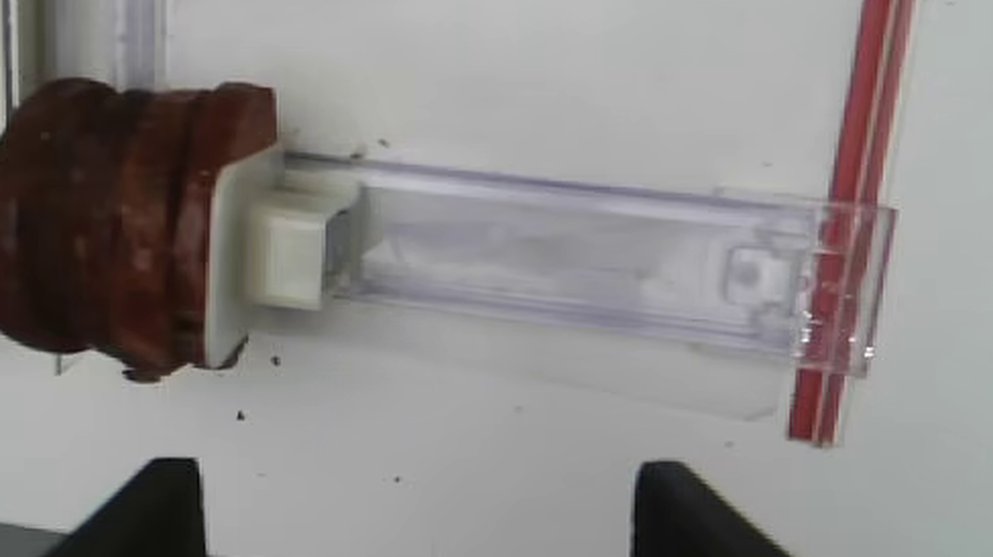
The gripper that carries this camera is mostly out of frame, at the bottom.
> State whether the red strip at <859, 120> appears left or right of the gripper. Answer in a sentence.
Pretty sure it's right.
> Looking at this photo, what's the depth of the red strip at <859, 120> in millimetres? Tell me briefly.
217 millimeters from the camera.
